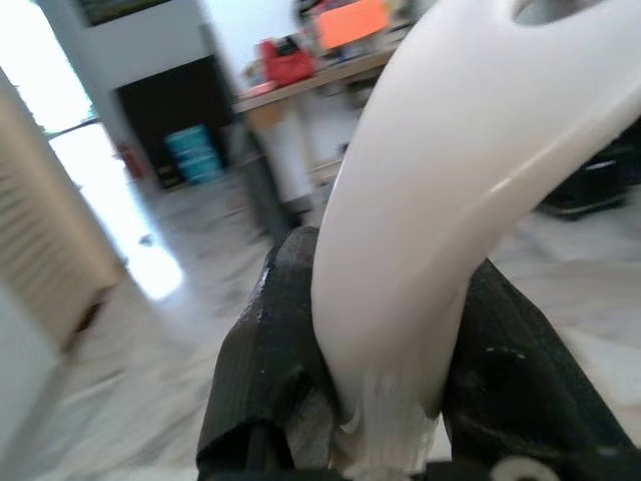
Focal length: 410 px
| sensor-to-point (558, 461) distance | 84 millimeters |
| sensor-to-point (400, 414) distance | 74 millimeters |
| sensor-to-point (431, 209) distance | 82 millimeters |
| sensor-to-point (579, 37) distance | 67 millimeters |
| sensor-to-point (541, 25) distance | 71 millimeters |
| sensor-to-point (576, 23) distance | 68 millimeters |
